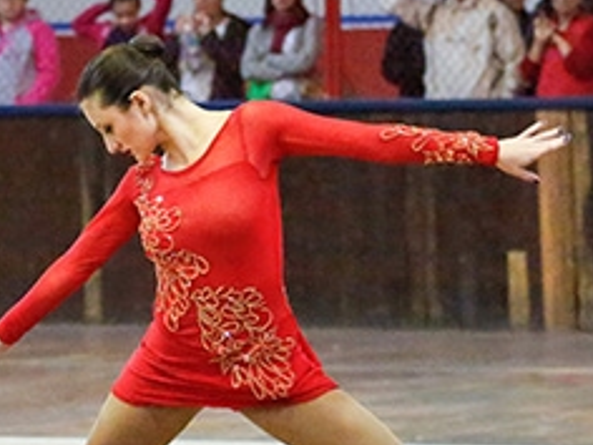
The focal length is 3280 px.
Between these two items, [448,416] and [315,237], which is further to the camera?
[315,237]

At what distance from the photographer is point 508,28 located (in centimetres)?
1953

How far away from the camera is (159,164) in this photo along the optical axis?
7.69 m

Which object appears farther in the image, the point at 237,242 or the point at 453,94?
the point at 453,94

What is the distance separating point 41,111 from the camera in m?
21.0

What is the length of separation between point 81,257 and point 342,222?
1243 cm

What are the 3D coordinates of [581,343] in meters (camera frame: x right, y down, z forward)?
(1.62, 0.69, 18.75)

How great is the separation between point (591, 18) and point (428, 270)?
1.89m

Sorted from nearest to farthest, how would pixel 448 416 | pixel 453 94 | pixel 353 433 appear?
1. pixel 353 433
2. pixel 448 416
3. pixel 453 94

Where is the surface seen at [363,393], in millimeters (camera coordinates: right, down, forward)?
(325, 833, 16032)

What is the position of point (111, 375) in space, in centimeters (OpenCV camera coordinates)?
(-97, 81, 1727)

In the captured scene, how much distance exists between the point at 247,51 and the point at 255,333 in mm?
12645

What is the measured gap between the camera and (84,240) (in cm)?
779

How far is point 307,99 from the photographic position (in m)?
20.0

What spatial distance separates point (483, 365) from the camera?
57.2ft

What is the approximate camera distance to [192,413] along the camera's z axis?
302 inches

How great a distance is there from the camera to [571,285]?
19572 mm

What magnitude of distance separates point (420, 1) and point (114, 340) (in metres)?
2.76

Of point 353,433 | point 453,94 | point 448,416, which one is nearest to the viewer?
point 353,433

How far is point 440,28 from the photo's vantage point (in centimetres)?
1971

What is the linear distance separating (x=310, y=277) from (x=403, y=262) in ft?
2.12

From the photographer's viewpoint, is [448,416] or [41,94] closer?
[448,416]

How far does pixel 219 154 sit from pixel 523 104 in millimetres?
11909
